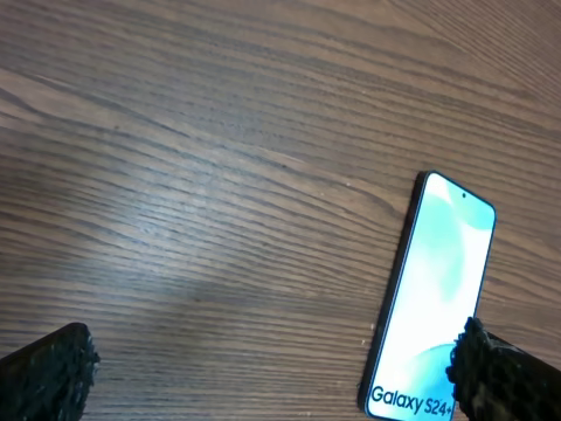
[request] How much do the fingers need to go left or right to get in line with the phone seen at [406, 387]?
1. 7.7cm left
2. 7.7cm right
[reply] 2. 7.7cm right
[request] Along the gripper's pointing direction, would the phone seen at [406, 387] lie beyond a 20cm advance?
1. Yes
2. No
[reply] 2. No
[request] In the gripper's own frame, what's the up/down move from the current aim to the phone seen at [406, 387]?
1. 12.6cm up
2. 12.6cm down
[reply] 2. 12.6cm down
